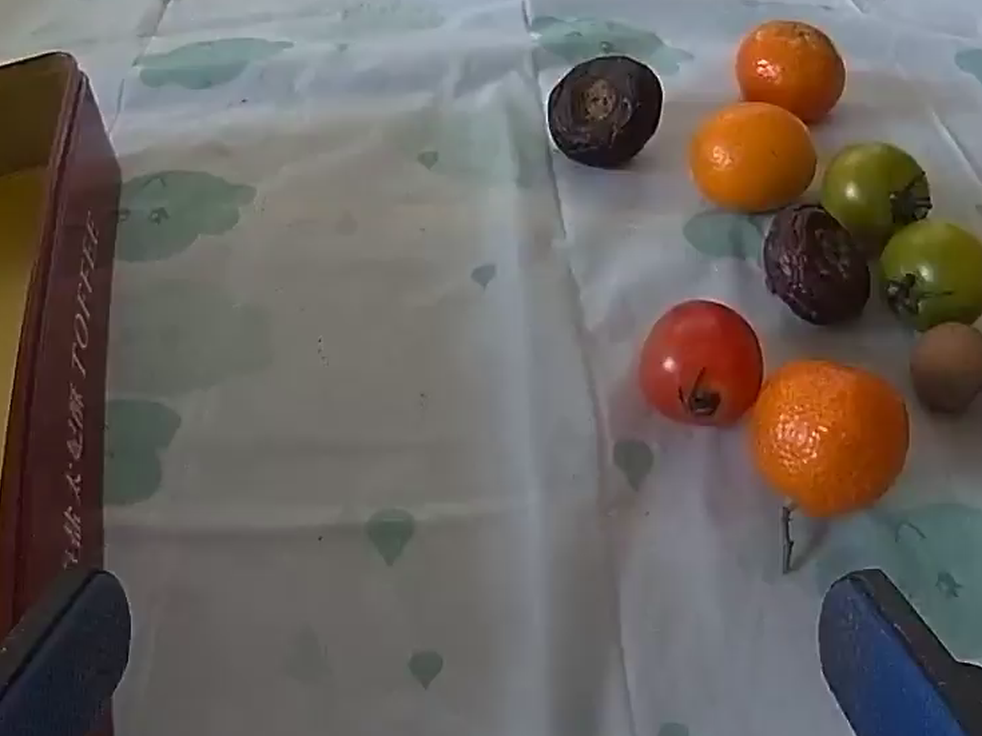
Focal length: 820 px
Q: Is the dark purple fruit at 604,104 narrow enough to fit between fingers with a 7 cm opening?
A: Yes.
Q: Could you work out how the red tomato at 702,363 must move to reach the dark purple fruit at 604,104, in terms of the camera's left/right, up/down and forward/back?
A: 1.0 cm to the left, 8.0 cm up, 7.1 cm forward.
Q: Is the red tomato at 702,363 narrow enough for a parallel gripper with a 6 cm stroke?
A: Yes.
